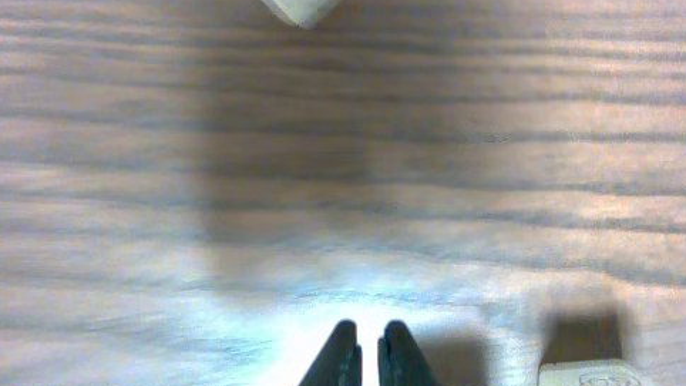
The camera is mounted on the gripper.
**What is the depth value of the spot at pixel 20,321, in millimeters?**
roughly 133 millimeters

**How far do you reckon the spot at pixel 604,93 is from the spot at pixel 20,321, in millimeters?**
roughly 183 millimeters

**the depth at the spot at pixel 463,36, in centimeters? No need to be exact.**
roughly 13 centimeters

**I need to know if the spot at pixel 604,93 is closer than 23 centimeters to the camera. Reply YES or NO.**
YES

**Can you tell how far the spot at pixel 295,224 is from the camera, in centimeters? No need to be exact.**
roughly 14 centimeters

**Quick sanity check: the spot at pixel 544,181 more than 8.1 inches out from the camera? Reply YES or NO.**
NO

